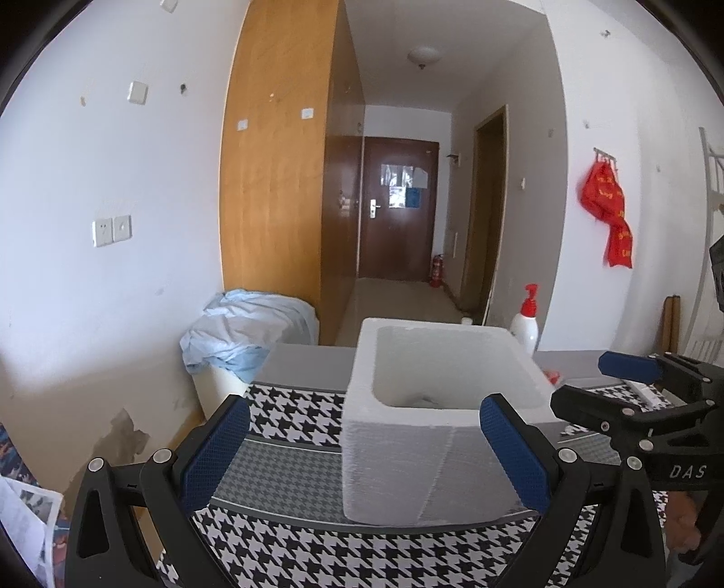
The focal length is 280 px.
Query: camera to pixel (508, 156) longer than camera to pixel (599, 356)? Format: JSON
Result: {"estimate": true}
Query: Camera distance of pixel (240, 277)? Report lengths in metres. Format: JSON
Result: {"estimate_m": 1.39}
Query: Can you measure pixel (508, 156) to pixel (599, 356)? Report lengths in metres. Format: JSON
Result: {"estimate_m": 1.73}
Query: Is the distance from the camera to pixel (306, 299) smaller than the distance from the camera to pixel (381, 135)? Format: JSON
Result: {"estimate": true}
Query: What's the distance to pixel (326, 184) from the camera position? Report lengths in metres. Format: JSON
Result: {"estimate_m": 1.27}
